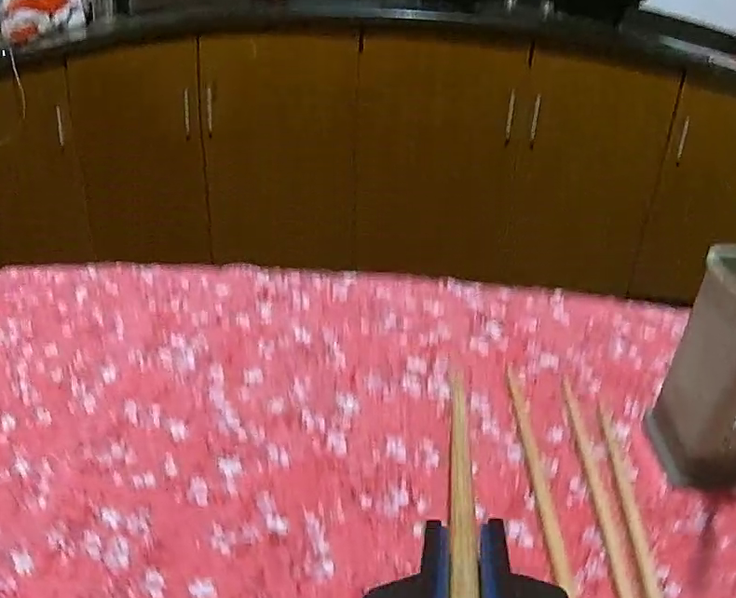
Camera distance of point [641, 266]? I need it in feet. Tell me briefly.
4.7 ft.

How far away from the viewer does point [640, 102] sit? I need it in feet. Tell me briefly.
Around 4.0 ft.

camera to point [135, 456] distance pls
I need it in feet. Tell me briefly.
Close to 0.8 ft.

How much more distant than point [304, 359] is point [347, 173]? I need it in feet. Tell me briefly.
About 3.4 ft.

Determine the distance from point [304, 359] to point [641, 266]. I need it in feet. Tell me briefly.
~4.5 ft

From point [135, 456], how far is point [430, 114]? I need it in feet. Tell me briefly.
~3.8 ft

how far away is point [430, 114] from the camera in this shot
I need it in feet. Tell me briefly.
The camera is 4.2 ft from point [430, 114].

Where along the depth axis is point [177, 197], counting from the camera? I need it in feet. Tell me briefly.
About 4.7 ft.

